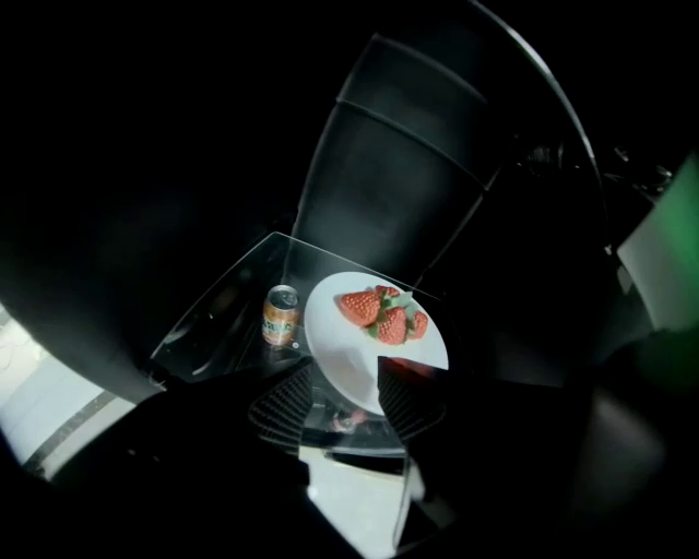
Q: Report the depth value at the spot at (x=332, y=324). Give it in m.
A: Approximately 0.139 meters.
